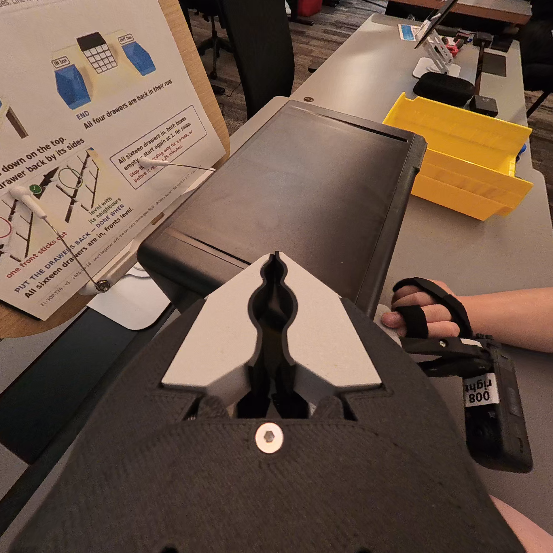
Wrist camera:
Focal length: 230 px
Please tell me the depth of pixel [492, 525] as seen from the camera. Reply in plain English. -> The range from the camera to pixel [492, 525] is 4.2cm.
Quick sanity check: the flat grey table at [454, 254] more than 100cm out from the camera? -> no
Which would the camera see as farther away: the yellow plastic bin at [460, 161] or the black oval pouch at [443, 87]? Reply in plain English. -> Of the pair the yellow plastic bin at [460, 161] and the black oval pouch at [443, 87], the one farther out is the black oval pouch.
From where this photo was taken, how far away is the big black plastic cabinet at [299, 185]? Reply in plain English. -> From the lens, the big black plastic cabinet at [299, 185] is about 19.6cm away.
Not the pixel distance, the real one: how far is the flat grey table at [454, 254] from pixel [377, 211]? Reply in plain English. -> The straight-line distance between the flat grey table at [454, 254] and pixel [377, 211] is 36.8cm.
